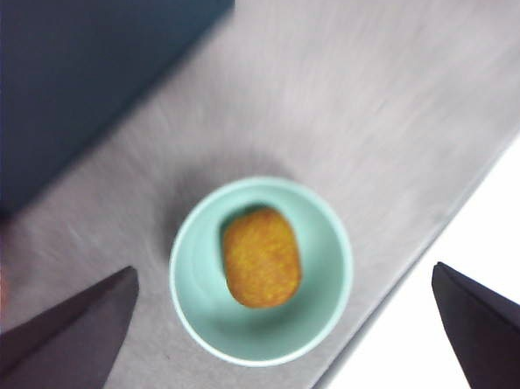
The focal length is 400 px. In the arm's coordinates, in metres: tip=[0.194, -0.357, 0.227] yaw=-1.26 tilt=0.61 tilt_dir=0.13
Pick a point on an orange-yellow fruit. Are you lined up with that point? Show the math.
Orange-yellow fruit: at (262, 258)
Spot straight below the gripper: (260, 276)
Error right in the picture ≈ 0.001 m
Error up in the picture ≈ 0.011 m
Picture right, in the arm's axes = (cos(yaw), sin(yaw)) = (cos(-1.26), sin(-1.26)) = (0.306, -0.952)
Picture up, in the arm's axes = (-sin(yaw), cos(yaw)) = (0.952, 0.306)
Move = error right · picture right + error up · picture up = 0.001 · (0.306, -0.952) + 0.011 · (0.952, 0.306) = (0.011, 0.002) m
New position = tip + move = (0.194, -0.357) + (0.011, 0.002) = (0.205, -0.355) m
Distance to move = √(0.011² + 0.002²) = 0.011 m
Lined up (within 0.02 m)? 0.011 < 0.02, so yes
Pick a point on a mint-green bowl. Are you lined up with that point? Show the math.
Mint-green bowl: at (197, 305)
Spot straight below the gripper: (260, 276)
Error right in the picture ≈ -0.044 m
Error up in the picture ≈ -0.020 m
Picture right, in the arm's axes = (cos(yaw), sin(yaw)) = (cos(-1.26), sin(-1.26)) = (0.306, -0.952)
Picture up, in the arm's axes = (-sin(yaw), cos(yaw)) = (0.952, 0.306)
Move = error right · picture right + error up · picture up = -0.044 · (0.306, -0.952) + (-0.020) · (0.952, 0.306) = (-0.033, 0.036) m
New position = tip + move = (0.194, -0.357) + (-0.033, 0.036) = (0.161, -0.321) m
Distance to move = √((-0.033)² + 0.036²) = 0.049 m
Lined up (within 0.02 m)? 0.049 ≥ 0.02, so no
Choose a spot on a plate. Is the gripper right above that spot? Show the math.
Plate: at (87, 65)
Spot straight below the gripper: (260, 276)
Error right in the picture ≈ -0.141 m
Error up in the picture ≈ 0.166 m
Picture right, in the arm's axes = (cos(yaw), sin(yaw)) = (cos(-1.26), sin(-1.26)) = (0.306, -0.952)
Picture up, in the arm's axes = (-sin(yaw), cos(yaw)) = (0.952, 0.306)
Move = error right · picture right + error up · picture up = -0.141 · (0.306, -0.952) + 0.166 · (0.952, 0.306) = (0.115, 0.185) m
New position = tip + move = (0.194, -0.357) + (0.115, 0.185) = (0.309, -0.172) m
Distance to move = √(0.115² + 0.185²) = 0.218 m
Lined up (within 0.02 m)? 0.218 ≥ 0.02, so no
